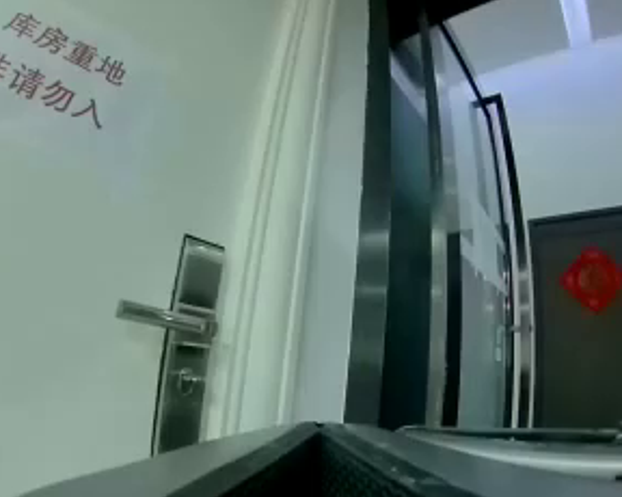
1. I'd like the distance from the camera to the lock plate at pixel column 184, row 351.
41.5 cm
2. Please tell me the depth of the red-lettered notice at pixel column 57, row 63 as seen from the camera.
33.5 cm
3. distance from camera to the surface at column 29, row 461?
25.0 cm
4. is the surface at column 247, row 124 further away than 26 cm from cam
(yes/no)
yes
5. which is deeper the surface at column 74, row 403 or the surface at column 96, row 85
the surface at column 96, row 85
